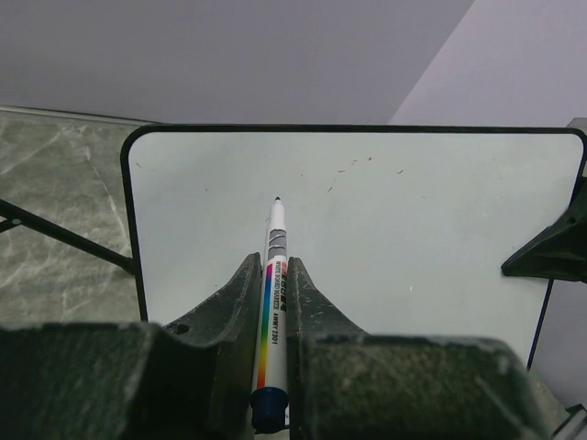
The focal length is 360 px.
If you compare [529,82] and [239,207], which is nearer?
[239,207]

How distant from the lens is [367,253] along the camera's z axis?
0.317m

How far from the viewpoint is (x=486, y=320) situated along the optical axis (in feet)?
1.226

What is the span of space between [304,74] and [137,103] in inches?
13.19

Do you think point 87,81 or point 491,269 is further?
point 87,81

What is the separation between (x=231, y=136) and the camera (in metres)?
0.270

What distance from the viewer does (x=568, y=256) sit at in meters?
0.353

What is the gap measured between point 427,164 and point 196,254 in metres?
0.209

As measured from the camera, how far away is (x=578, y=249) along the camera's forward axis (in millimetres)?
350

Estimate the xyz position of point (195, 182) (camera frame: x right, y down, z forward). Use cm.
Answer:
(-7.3, -3.0, 27.2)

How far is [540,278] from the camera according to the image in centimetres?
37.7

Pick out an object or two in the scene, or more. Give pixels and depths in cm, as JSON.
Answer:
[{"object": "whiteboard", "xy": [414, 230], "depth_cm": 32.2}]

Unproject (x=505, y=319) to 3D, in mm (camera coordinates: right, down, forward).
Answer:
(230, 104, 382)

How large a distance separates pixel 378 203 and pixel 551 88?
0.573 m

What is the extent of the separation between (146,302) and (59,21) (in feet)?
1.547

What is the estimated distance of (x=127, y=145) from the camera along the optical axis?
0.254m

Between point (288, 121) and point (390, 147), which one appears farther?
point (288, 121)

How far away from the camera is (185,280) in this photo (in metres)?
0.290
